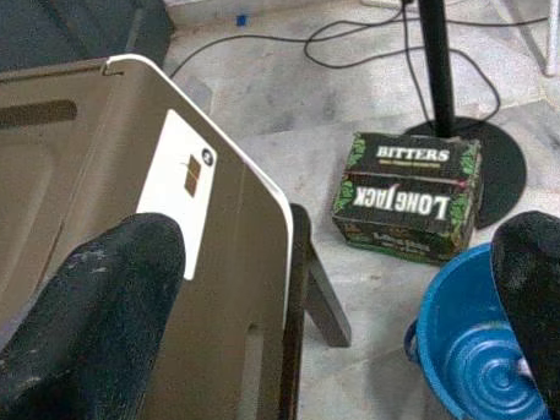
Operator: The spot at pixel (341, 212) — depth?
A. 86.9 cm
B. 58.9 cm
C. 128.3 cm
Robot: A
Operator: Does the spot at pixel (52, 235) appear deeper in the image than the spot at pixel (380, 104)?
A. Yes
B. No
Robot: B
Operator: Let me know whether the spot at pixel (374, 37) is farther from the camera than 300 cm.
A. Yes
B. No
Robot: B
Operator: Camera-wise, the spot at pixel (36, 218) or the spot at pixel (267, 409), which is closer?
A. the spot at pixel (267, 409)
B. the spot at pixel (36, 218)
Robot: B
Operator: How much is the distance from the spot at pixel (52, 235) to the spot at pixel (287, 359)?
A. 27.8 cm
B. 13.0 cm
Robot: A
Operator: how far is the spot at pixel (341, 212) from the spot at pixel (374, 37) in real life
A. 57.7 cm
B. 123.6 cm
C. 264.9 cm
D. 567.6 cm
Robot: A
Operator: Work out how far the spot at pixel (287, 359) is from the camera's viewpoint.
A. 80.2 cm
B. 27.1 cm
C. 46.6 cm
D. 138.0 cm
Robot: C
